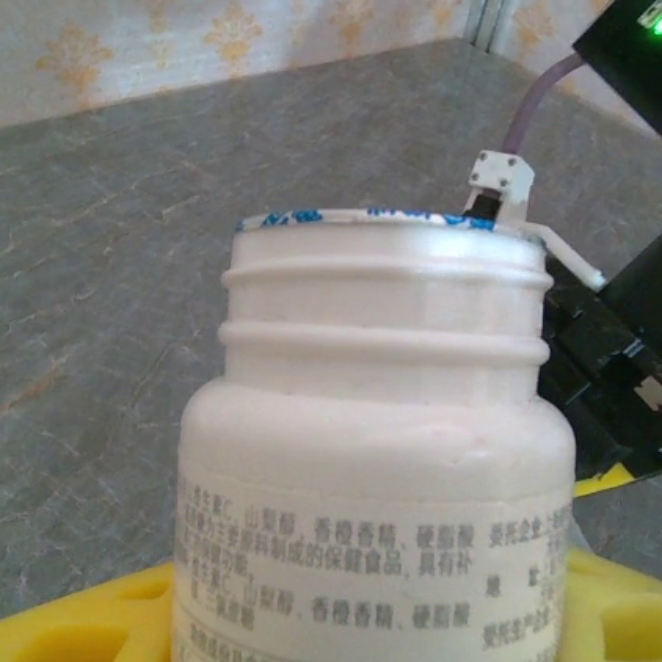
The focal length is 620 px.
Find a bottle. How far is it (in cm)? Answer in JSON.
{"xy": [385, 490], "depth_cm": 5.5}
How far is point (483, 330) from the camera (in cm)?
6.1
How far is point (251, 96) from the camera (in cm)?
55.0
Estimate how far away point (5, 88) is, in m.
0.449
